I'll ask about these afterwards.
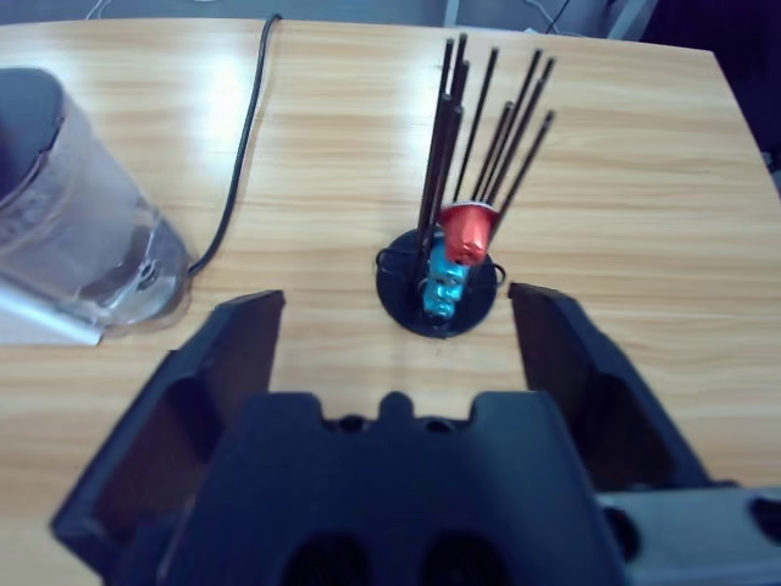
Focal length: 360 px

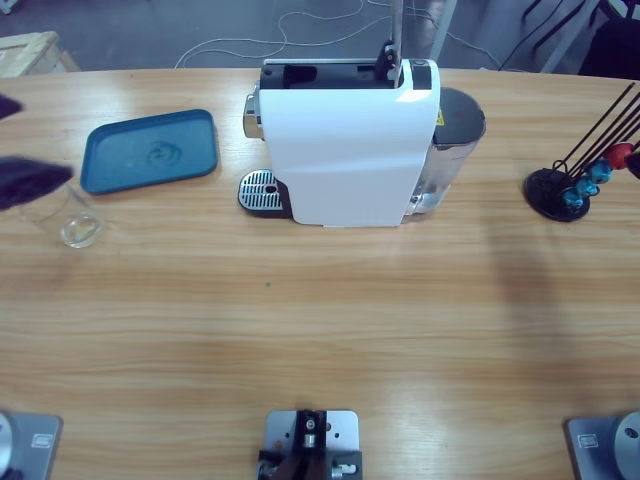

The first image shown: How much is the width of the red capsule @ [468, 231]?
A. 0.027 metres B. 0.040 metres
A
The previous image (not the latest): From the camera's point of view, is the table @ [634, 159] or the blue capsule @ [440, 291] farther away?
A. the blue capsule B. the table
B
